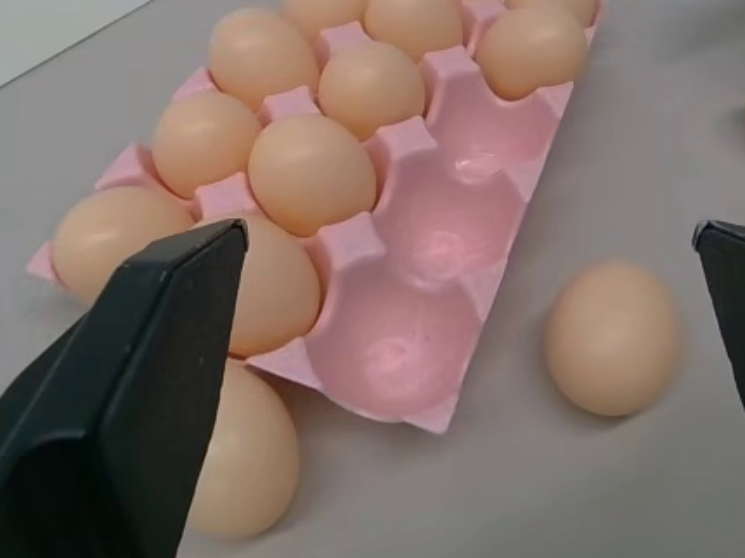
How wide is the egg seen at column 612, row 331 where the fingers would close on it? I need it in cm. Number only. 3.7
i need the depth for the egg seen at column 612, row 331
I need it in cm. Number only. 18.4
